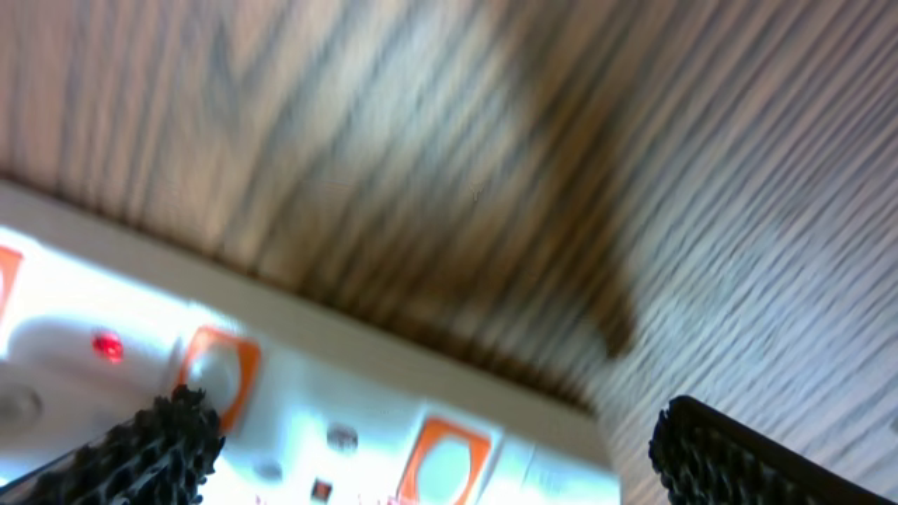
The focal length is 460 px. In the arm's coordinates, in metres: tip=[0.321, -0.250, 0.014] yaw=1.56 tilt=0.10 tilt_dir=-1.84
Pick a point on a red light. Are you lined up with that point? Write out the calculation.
Red light: pixel (107, 342)
Where the gripper would land: (445, 410)
Gap right in the picture ~ -0.071 m
Gap up in the picture ~ 0.013 m
Picture right, in the arm's axes = (cos(yaw), sin(yaw)) = (cos(1.56), sin(1.56)) = (0.011, 1.000)
Picture up, in the arm's axes = (-sin(yaw), cos(yaw)) = (-1.000, 0.011)
Move = gap right * picture right + gap up * picture up = -0.071 * (0.011, 1.000) + 0.013 * (-1.000, 0.011) = (-0.014, -0.071) m
Target = tip + move = (0.321, -0.250) + (-0.014, -0.071) = (0.307, -0.321) m
Length of the move = sqrt((-0.014)**2 + (-0.071)**2) = 0.072 m
Lined up (within 0.02 m)? 0.072 >= 0.02, so no
